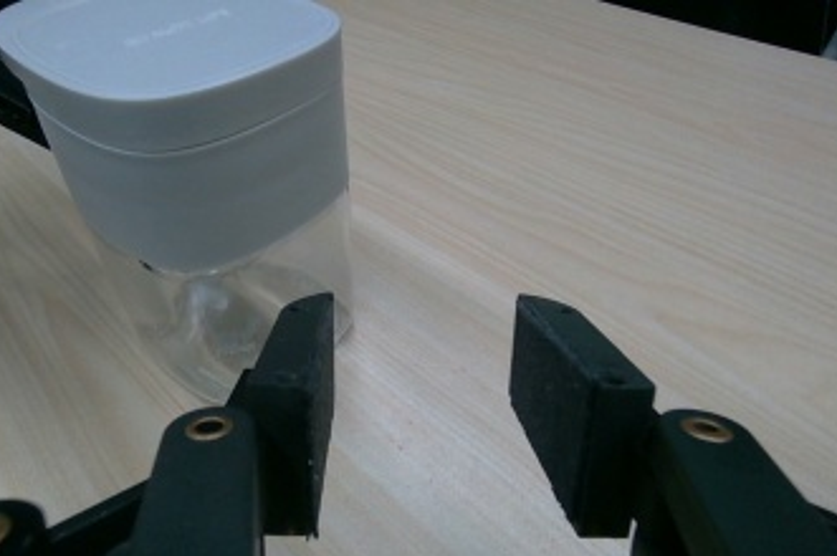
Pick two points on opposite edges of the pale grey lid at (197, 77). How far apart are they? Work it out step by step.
Physical span: about 7.5 cm
Opposite edges: (18, 77), (340, 77)
Span in the image = 340 - 18 = 322 px
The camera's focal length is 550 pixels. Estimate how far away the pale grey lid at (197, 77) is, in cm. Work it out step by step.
Depth = focal length * physical span / span in the image = 550 * 7.5 / 322 = 12.8 cm
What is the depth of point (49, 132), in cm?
13.4
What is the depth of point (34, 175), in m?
0.297
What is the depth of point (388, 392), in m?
0.200
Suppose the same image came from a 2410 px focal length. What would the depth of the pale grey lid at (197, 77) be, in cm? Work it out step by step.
Depth = focal length * physical span / span in the image = 2410 * 7.5 / 322 = 56.1 cm
